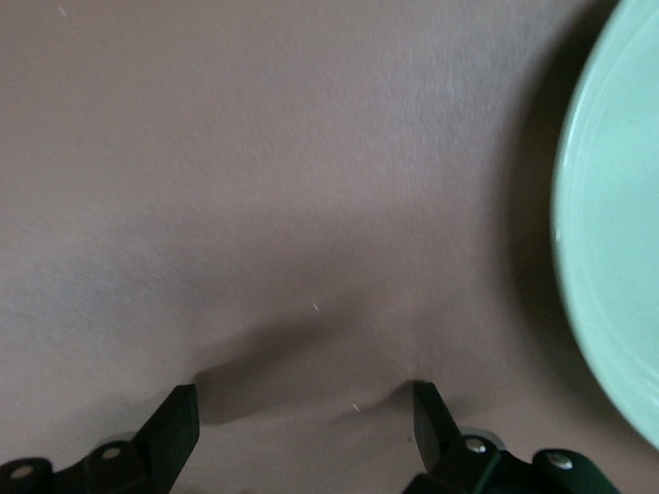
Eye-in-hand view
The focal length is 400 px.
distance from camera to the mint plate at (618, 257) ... 13.5 centimeters
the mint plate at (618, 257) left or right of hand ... right
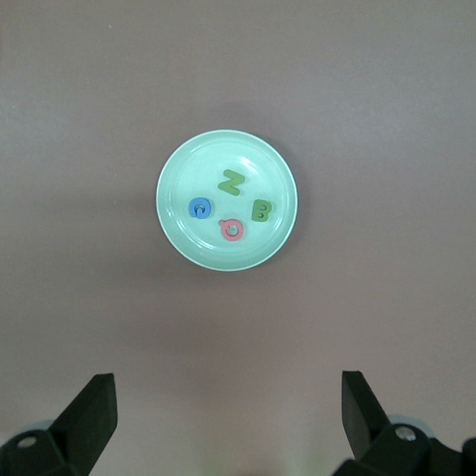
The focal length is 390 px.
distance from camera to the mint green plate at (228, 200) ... 55.9 centimeters
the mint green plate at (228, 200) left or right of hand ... left
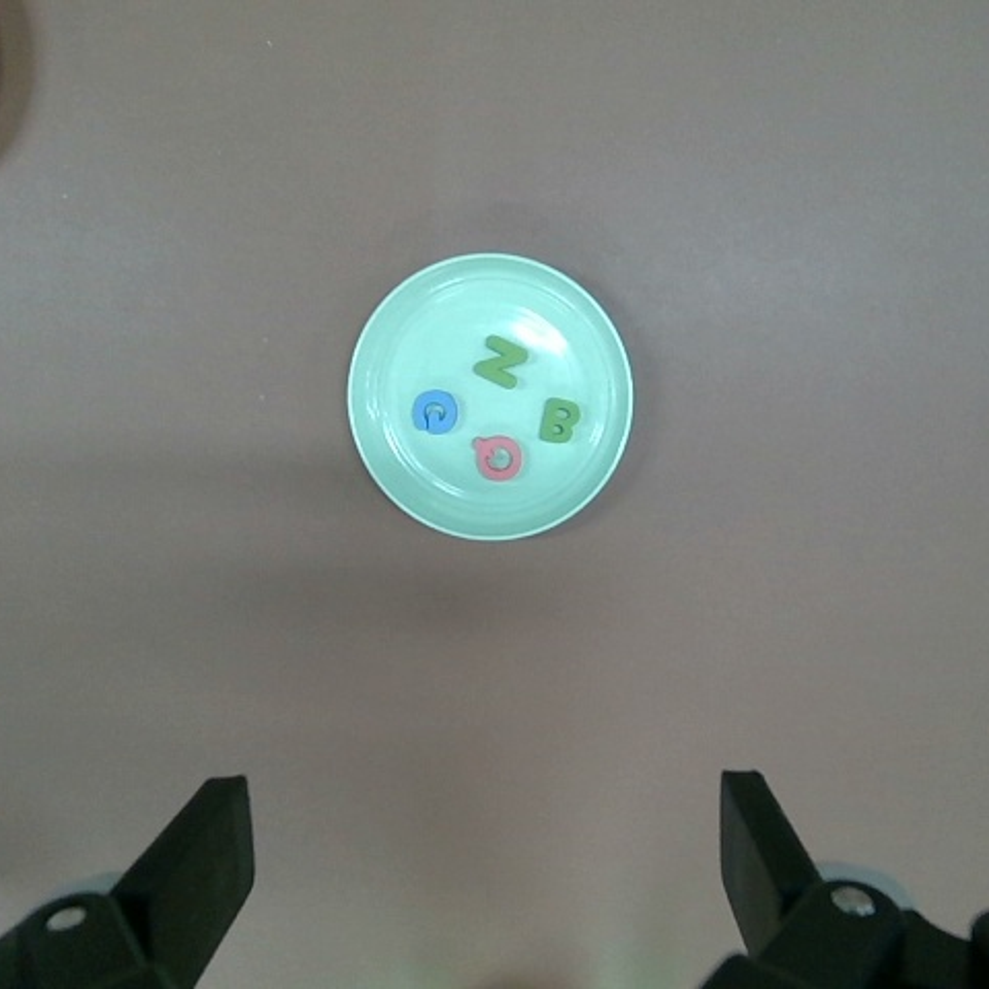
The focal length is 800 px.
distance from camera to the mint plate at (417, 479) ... 58.2 centimeters
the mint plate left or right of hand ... left
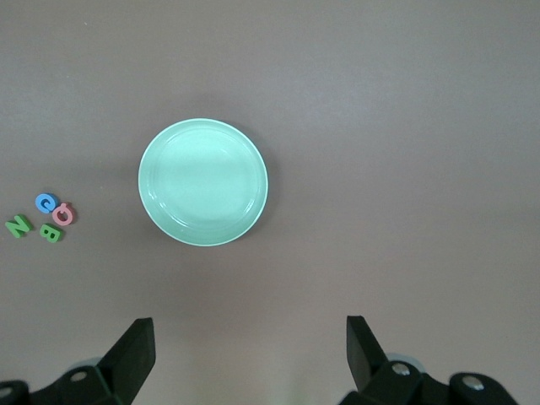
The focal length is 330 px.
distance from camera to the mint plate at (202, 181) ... 52.2 centimeters
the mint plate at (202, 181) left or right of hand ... left
